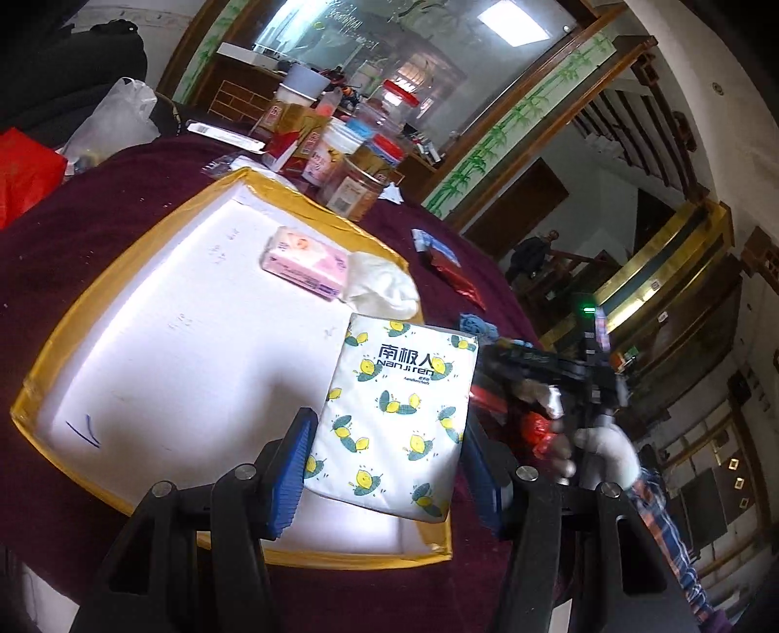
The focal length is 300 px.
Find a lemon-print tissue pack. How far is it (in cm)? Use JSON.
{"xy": [395, 414], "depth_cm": 10.7}
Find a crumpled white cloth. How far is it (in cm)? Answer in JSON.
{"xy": [385, 290], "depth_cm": 28.1}
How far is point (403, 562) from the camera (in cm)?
12.9
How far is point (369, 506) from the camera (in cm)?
9.2
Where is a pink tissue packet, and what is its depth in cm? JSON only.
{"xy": [307, 261], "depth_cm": 24.8}
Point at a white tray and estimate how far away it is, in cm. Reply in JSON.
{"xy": [171, 351], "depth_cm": 14.7}
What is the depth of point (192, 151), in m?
0.270
